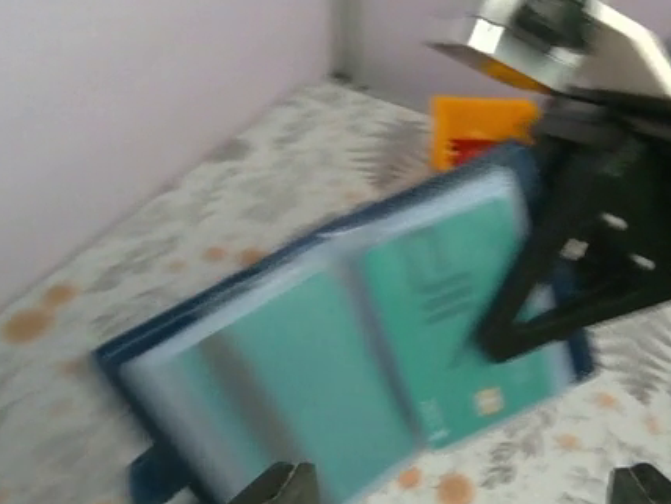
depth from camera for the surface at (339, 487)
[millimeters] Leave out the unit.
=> 244
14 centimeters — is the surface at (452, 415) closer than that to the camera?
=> No
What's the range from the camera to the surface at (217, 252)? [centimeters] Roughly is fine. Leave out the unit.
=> 71
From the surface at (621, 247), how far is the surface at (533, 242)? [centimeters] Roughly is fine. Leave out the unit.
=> 3
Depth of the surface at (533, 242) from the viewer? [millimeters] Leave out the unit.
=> 227
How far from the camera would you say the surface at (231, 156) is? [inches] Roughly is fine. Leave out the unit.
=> 33
